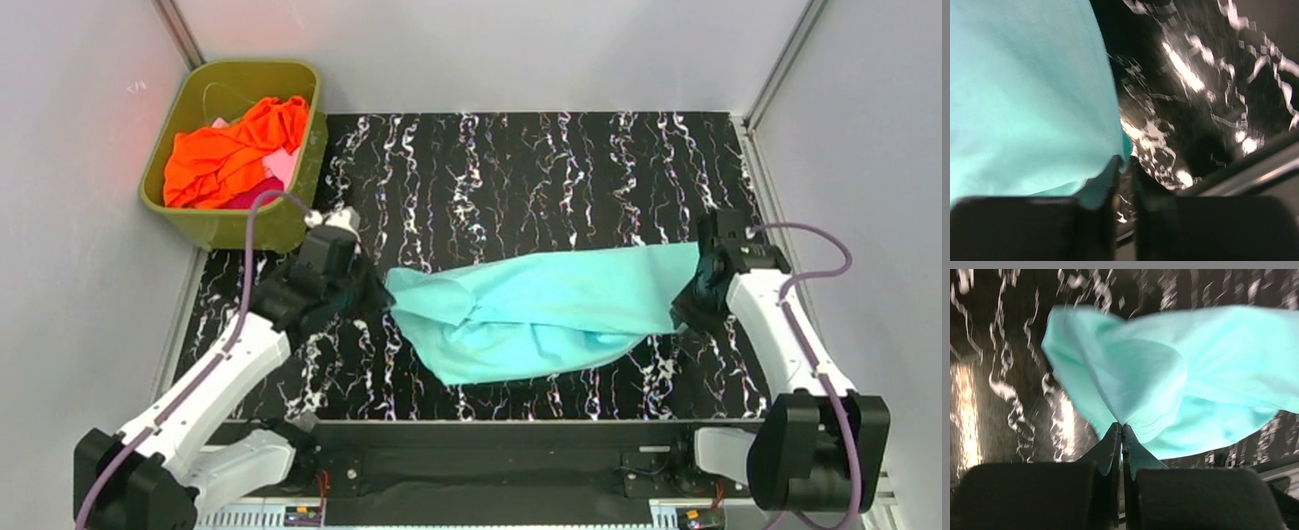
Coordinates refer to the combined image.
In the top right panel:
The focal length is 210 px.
Q1. If the end effector travels 0.1m straight along where it's pointed, does it stop short of the cloth located at <1026, 98>? Write 1 for yes and 0 for no.
A1. 0

Q2. Lateral shift needed to align the end effector with the cloth located at <1026, 98> in m? Use a full sentence.
A2. The left-right offset of the cloth located at <1026, 98> with respect to the end effector is 0.084m to the left.

